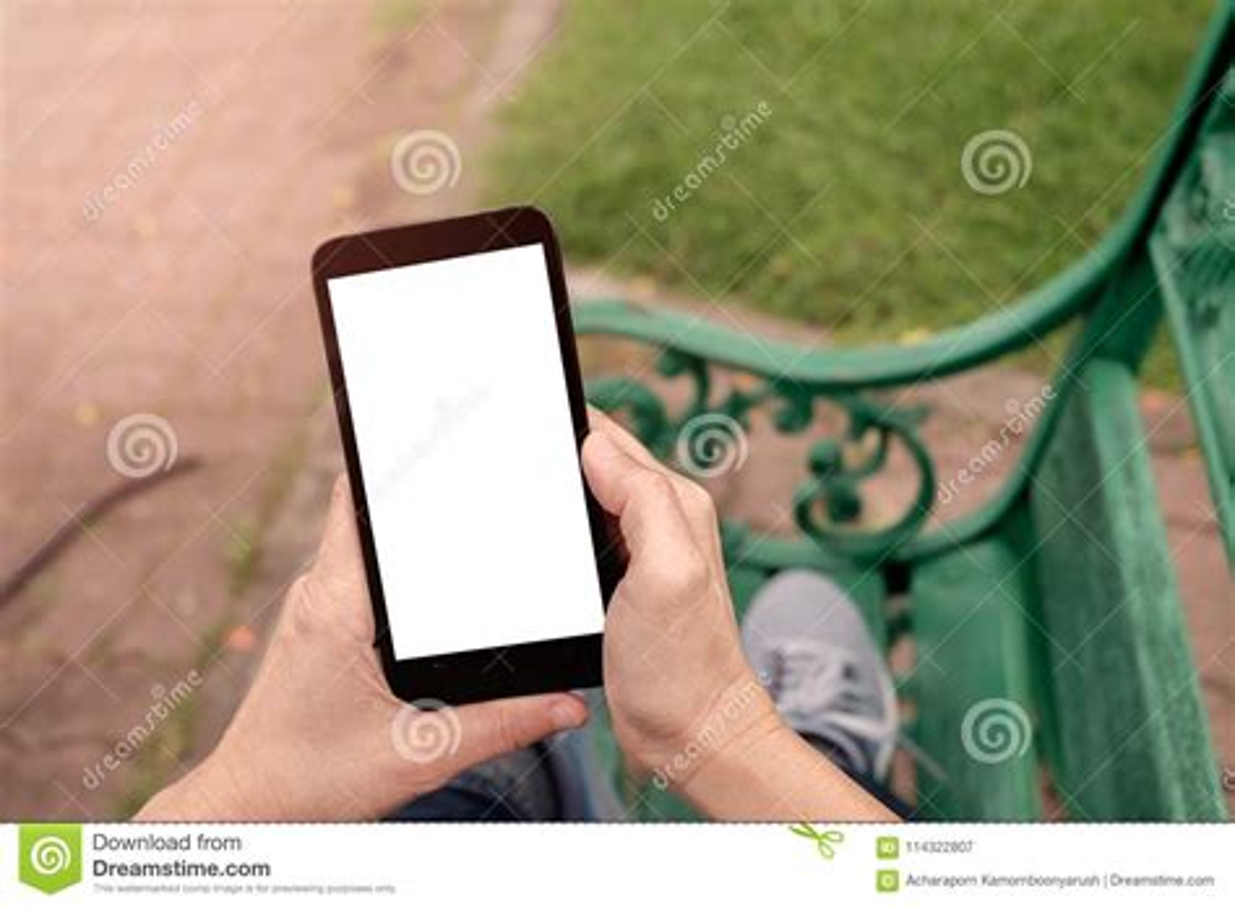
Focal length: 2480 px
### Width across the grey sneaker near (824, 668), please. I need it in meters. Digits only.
0.091

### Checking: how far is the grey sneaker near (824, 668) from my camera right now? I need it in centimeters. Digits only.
195.2

